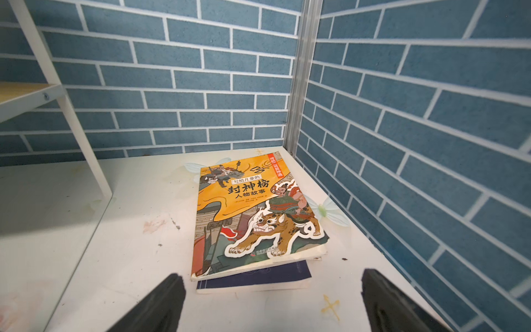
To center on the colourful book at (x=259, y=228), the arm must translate left.
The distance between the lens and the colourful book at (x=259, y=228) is 26.9 centimetres.
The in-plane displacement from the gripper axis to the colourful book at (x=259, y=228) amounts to 1.4 centimetres left and 10.2 centimetres down.
